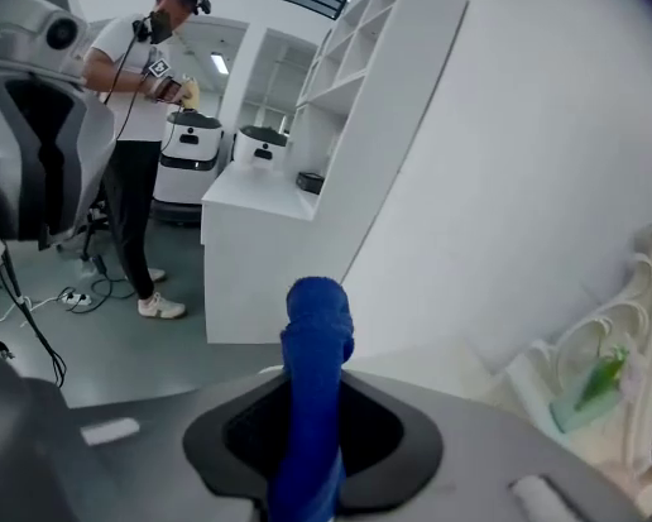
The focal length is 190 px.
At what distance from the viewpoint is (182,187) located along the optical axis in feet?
4.71

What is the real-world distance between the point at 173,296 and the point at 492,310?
1.52 meters

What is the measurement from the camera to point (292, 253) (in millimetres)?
700

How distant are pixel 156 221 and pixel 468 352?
2.49 m

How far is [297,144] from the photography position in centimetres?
107.5

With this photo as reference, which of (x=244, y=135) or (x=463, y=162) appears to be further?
(x=244, y=135)

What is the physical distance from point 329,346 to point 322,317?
0.051ft

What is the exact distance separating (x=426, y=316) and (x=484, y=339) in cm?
16.6

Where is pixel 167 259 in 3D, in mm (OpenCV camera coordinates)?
(-1254, -29, 1246)

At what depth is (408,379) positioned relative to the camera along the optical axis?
232 millimetres

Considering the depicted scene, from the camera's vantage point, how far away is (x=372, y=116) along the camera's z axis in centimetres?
51.5

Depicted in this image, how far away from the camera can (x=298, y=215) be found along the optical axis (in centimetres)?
65.1

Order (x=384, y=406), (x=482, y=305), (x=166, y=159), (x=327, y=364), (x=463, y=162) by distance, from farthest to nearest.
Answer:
(x=166, y=159) > (x=463, y=162) > (x=482, y=305) > (x=327, y=364) > (x=384, y=406)

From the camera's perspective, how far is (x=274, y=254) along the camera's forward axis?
0.68 m

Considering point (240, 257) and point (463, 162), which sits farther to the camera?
point (240, 257)

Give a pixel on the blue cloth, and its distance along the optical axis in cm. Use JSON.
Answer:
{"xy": [316, 331], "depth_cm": 9.2}

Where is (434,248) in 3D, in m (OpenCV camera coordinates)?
(0.302, -0.038, 0.499)

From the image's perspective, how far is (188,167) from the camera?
1363mm
